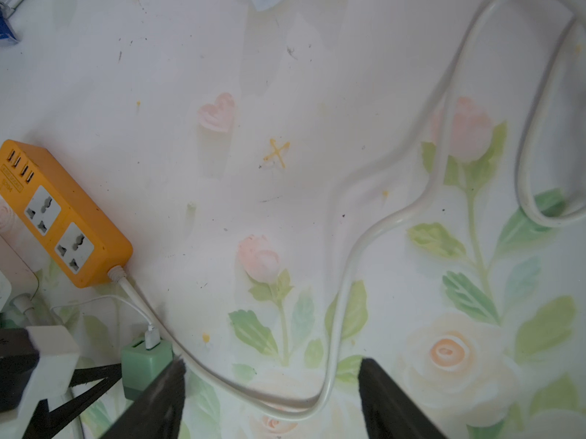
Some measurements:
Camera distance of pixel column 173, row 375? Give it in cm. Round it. 8cm
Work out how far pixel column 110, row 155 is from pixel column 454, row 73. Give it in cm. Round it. 32cm
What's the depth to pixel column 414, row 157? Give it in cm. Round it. 21cm
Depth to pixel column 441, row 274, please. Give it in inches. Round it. 8in
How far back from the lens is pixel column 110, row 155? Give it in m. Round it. 0.24m
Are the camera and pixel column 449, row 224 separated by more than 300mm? no
